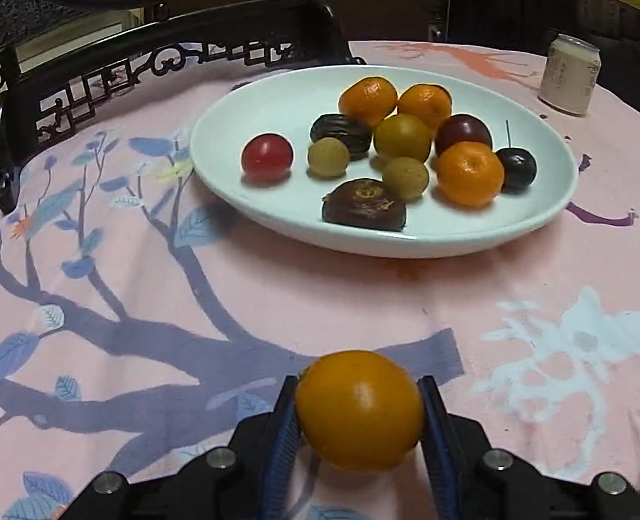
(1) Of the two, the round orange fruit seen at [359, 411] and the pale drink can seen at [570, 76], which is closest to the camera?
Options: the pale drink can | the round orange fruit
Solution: the round orange fruit
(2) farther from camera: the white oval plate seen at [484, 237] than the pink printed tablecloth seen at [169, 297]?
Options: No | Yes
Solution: No
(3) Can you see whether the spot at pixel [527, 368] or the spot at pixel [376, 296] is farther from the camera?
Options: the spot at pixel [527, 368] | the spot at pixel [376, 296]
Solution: the spot at pixel [376, 296]
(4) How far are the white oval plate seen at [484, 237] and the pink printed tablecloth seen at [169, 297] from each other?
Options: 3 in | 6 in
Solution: 6 in
